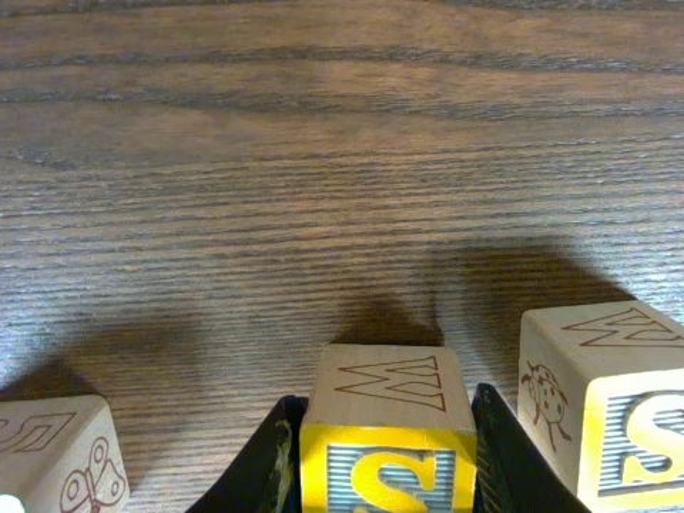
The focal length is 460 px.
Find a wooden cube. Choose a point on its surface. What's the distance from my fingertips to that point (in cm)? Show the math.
Where the fingertips would meet: pixel (372, 420), depth ≈ 9.5 cm
Wooden cube: pixel (386, 429), depth ≈ 7.7 cm
Forward = object depth − fingertip depth = 7.7 − 9.5 = -1.8 cm
Right of the fingertips ≈ 0.3 cm
Down from the fingertips ≈ -0.5 cm
Total distance = √(forward² + right² + down²) = √((-1.8)² + 0.3² + (-0.5)²) = 1.9 cm
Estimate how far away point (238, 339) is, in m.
0.106
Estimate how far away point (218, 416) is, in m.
0.111
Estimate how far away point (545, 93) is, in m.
0.097
